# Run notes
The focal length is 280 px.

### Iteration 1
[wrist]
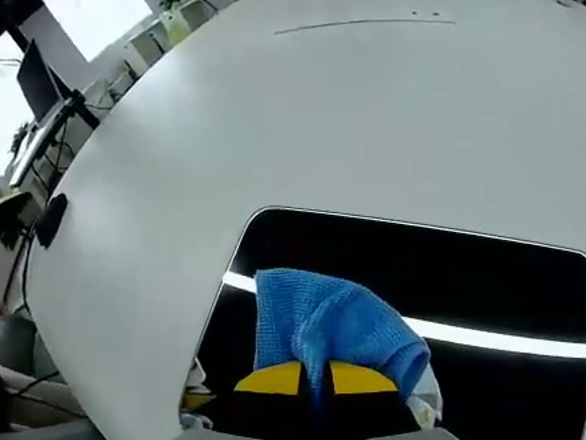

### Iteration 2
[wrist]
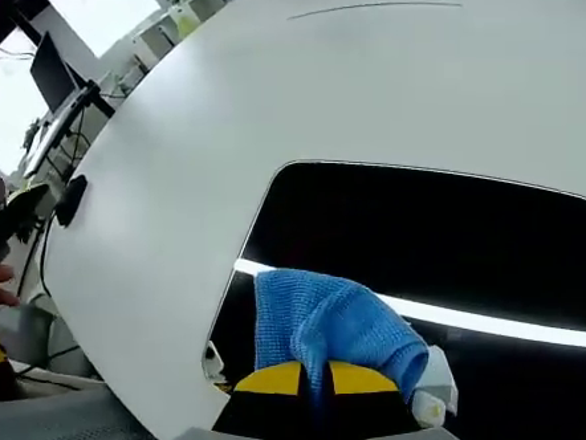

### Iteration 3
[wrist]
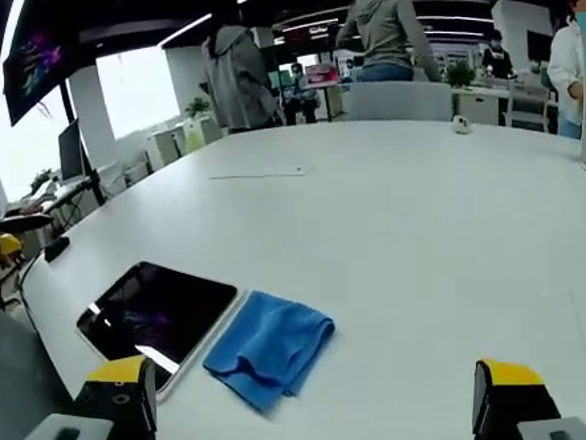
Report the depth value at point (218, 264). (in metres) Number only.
0.365
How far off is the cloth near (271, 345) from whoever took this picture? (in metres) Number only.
0.222
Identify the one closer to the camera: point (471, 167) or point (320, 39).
point (471, 167)
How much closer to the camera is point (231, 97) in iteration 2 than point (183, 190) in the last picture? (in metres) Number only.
0.395
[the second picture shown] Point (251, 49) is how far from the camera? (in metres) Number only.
0.376
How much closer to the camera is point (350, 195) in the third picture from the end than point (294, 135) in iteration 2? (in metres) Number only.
0.046
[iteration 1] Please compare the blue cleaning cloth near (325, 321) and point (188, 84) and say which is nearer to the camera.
blue cleaning cloth near (325, 321)
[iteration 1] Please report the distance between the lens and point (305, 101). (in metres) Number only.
0.252
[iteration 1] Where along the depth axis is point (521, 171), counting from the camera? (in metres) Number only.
0.142
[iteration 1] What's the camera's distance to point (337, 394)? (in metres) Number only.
0.078
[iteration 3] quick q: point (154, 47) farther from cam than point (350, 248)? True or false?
true
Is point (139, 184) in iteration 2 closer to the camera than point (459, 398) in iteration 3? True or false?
false
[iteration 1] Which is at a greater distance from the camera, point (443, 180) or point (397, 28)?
point (397, 28)
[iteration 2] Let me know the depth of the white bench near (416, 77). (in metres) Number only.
0.208
